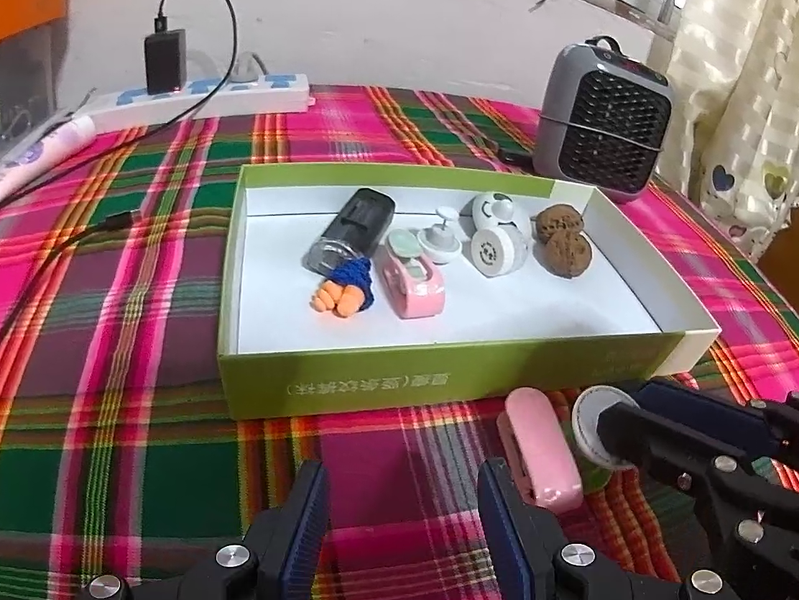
[request] Looking through the camera, how would the pink toy at (414, 283) have to move, left/right, up/down and forward/back, to end up at the power strip at (202, 96)? Measure in centimeters.
[reply] Left by 19.8 centimeters; up by 21.9 centimeters; forward by 14.8 centimeters.
[request] Someone wants to drag the tub at (590, 408) to the tray at (404, 383). Do they drag it right or left in the picture?
[reply] Left.
[request] To get the pink toy over to the pink case at (540, 452), would it have to go right or left in the image?
[reply] Right.
[request] Without touching the camera, which way should the grey heater be moved sideways so that it's centred horizontally in the frame?
[reply] Left.
[request] Direction in the image for moving the power strip to the pink case at (540, 452)? Answer up or down.
[reply] Down.
[request] With the camera as the reference point, is the tub at (590, 408) farther or closer than the grey heater?
[reply] Closer.
[request] vertically in the picture, does the tray at (404, 383) go down or up to reach the power strip?
[reply] Up.
[request] When the pink case at (540, 452) is moved over to the power strip, does it end up farther from the camera or closer to it?
[reply] Farther.
